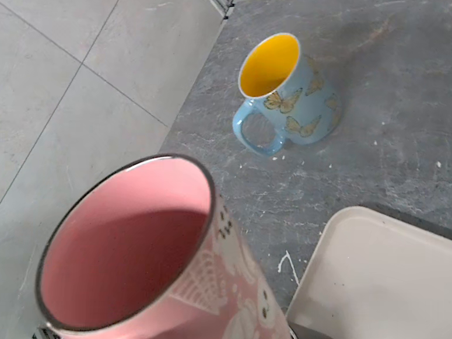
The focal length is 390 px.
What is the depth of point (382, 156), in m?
0.442
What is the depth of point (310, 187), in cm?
48.6
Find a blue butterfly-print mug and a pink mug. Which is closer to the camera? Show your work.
Blue butterfly-print mug: at (287, 90), depth ≈ 43.3 cm
Pink mug: at (178, 286), depth ≈ 13.8 cm
Comparison: 13.8 < 43.3
Answer: pink mug
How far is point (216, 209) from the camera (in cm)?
15.4
